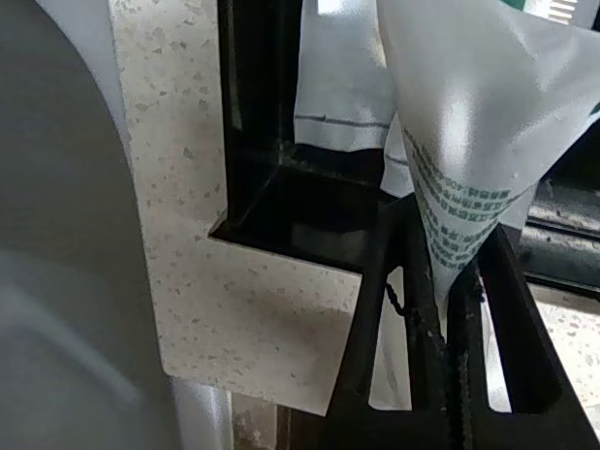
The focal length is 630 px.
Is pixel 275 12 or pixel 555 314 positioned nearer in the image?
pixel 275 12

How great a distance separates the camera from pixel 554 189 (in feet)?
0.694

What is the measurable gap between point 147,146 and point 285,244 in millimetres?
91

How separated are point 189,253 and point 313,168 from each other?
9.3 cm

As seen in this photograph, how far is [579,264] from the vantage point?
0.199 metres

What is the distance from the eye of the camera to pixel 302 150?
8.90 inches

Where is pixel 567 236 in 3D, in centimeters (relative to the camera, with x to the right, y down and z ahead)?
(9.3, 0.4, 21.0)

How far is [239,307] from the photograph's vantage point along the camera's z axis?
1.009 ft

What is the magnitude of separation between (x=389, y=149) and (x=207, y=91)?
0.244 feet

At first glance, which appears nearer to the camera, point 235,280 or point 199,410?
point 235,280

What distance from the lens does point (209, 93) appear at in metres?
0.240

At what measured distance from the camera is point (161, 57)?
23.8 cm

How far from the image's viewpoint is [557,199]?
212 millimetres

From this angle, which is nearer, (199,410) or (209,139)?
(209,139)

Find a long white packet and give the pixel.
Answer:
(500,113)

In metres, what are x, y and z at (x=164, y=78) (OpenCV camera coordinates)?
(-0.048, -0.054, 0.243)

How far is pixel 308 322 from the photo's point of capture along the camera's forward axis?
0.299 meters
